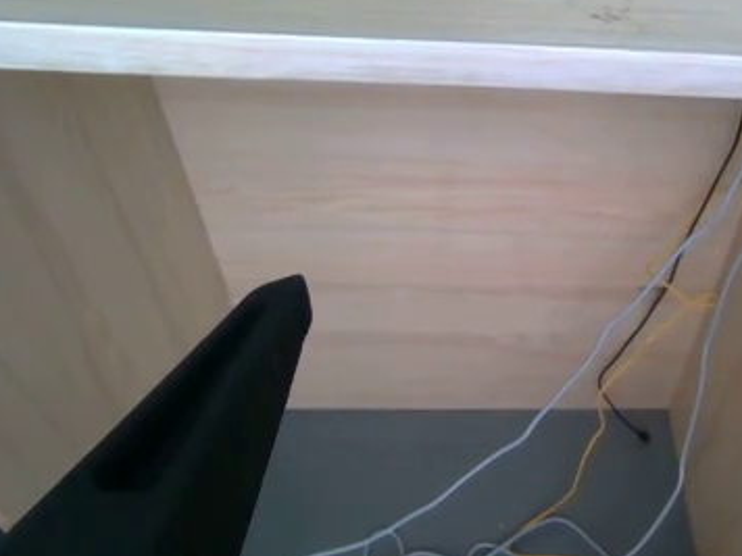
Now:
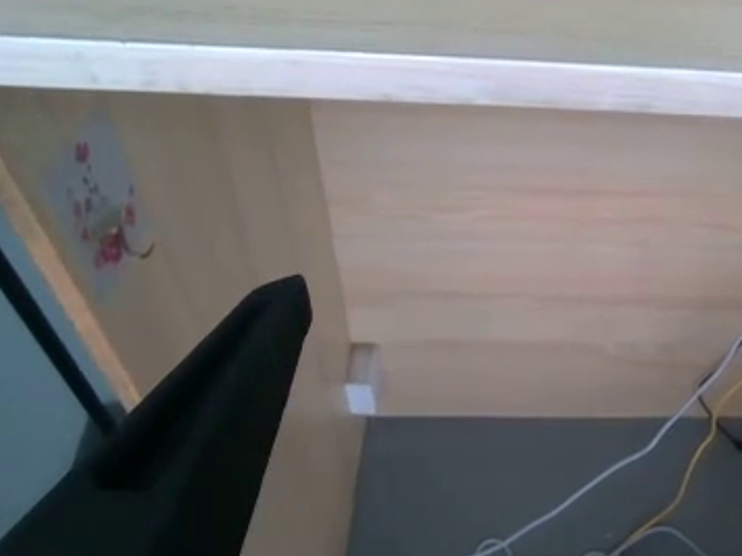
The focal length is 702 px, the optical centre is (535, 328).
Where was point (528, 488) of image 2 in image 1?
[424, 478]
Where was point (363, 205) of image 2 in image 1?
[225, 195]
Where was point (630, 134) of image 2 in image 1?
[478, 121]
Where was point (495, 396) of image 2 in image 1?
[395, 388]
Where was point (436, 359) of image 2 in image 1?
[329, 350]
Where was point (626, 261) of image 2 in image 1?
[499, 250]
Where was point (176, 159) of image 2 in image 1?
out of view
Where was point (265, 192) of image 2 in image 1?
[68, 177]
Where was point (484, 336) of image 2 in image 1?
[372, 326]
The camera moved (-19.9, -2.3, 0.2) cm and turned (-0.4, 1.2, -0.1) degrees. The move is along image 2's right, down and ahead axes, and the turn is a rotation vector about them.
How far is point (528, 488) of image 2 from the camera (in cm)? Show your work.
Same point in image 1: (424, 478)
Lens distortion: small
Without the rotation = (424, 478) rotated by (0.4, -1.2, 0.1) degrees = (409, 473)
Shift in x = 409 - 528 = -119 px
Pixels from centre = 409 - 535 = -126 px
Depth = (focal length * move right - pixels from centre * move ahead) / shift = (702 * (-19.9) - (-126) * 0.2) / (-119) = (-13969.8 - (-25.2)) / (-119) = -13944.6 / (-119) = 117.2 cm
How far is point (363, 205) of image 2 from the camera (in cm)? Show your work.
Same point in image 1: (225, 195)
Lens distortion: small
Without the rotation = (225, 195) rotated by (0.4, -1.2, 0.1) degrees = (207, 188)
Shift in x = 207 - 363 = -156 px
Pixels from centre = 207 - 535 = -328 px
Depth = (focal length * move right - pixels from centre * move ahead) / shift = (702 * (-19.9) - (-328) * 0.2) / (-156) = (-13969.8 - (-65.6)) / (-156) = -13904.2 / (-156) = 89.1 cm
